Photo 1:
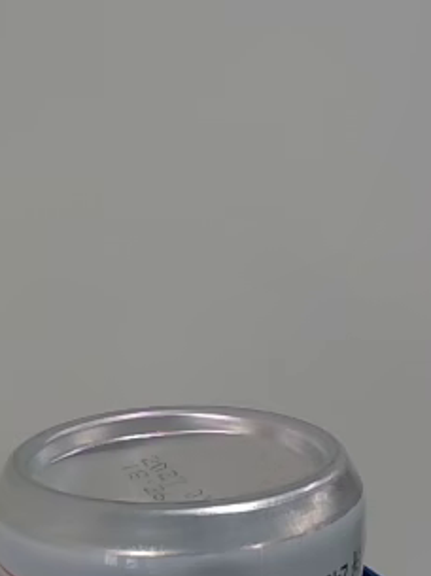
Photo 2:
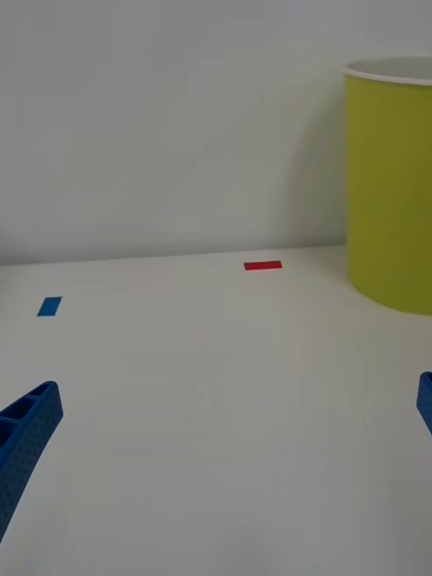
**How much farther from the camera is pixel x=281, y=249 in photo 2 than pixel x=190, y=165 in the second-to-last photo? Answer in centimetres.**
35.1 centimeters.

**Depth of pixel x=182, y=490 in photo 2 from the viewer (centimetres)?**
32.3 centimeters.

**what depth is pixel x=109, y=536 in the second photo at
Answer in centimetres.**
29.7 centimeters.

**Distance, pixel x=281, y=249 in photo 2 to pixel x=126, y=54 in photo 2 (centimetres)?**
30.2 centimeters.

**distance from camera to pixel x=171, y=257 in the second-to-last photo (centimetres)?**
27.4 centimeters.

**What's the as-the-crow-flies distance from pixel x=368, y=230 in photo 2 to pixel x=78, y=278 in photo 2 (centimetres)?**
34.5 centimeters.

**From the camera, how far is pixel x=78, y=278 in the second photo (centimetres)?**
59.0 centimeters.

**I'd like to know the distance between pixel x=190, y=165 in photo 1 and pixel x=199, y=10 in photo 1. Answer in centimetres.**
5.7 centimeters.

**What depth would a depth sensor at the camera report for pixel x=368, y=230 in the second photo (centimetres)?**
47.6 centimeters.

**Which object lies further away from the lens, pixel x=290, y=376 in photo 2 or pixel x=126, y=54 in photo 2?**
Pixel x=126, y=54 in photo 2.

